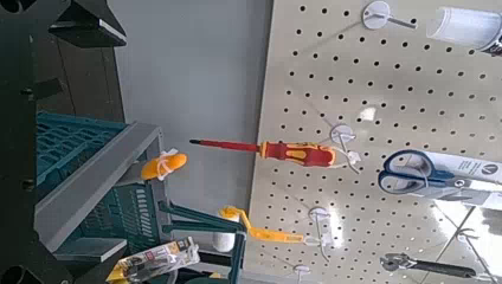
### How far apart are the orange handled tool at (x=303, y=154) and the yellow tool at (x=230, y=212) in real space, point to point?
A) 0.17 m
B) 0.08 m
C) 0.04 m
A

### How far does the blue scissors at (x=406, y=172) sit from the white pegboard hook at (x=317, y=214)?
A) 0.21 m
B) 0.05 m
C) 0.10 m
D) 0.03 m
A

